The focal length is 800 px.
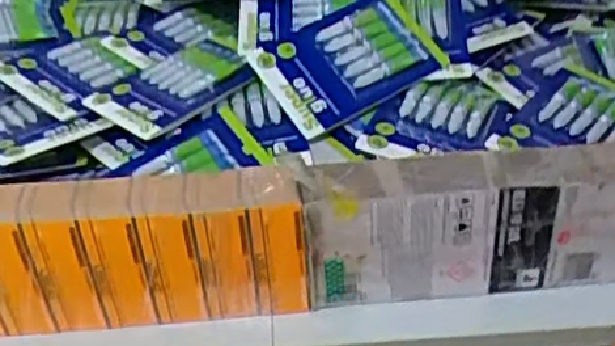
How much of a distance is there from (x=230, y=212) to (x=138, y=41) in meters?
0.39

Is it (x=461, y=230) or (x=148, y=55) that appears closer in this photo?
(x=461, y=230)

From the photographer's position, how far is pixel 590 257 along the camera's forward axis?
0.61 meters

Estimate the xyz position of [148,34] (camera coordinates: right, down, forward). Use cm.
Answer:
(-17.5, -15.2, 88.4)

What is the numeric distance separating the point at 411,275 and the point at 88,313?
9.81 inches

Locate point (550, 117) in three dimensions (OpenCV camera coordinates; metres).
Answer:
(0.229, -0.052, 0.747)

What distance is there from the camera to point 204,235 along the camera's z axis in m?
0.57

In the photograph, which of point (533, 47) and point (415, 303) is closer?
point (415, 303)

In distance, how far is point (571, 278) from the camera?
0.62 metres

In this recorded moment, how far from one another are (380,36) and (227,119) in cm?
17.5

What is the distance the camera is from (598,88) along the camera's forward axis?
2.521 feet

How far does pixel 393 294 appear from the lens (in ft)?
2.03

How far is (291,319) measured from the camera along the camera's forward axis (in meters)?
0.62

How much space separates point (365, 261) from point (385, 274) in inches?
0.86

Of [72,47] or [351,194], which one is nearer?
[351,194]

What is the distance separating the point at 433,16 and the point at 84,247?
17.79 inches

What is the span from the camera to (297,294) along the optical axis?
610 mm

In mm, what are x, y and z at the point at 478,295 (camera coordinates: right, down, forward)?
(136, 97, 627)

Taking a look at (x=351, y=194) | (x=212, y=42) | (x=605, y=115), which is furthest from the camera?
(x=212, y=42)

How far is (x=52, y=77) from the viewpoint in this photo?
810 millimetres

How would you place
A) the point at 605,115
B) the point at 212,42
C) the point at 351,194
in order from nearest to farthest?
the point at 351,194 → the point at 605,115 → the point at 212,42

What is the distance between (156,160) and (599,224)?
37.6 centimetres

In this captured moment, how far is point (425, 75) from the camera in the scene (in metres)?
0.78
